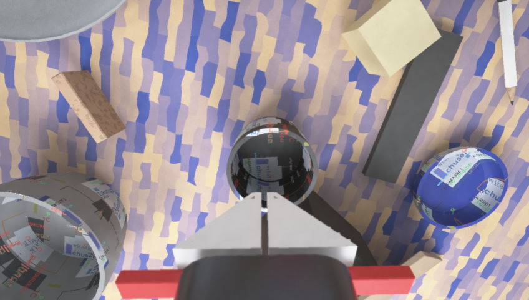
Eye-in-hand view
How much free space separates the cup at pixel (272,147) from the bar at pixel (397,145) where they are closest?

roughly 5.6 centimeters

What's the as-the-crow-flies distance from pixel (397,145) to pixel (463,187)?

roughly 8.1 centimeters

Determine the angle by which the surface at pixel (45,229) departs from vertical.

roughly 90 degrees

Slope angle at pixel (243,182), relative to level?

roughly 88 degrees

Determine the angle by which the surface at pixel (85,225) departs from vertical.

roughly 3 degrees

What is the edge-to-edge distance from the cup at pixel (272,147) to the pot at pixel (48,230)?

roughly 10.5 centimeters

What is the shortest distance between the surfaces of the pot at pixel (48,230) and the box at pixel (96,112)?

roughly 4.1 centimeters

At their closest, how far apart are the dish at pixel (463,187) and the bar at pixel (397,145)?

roughly 1.4 centimeters

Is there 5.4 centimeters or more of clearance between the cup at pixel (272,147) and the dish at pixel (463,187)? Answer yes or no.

yes

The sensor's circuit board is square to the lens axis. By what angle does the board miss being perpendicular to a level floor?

roughly 71 degrees

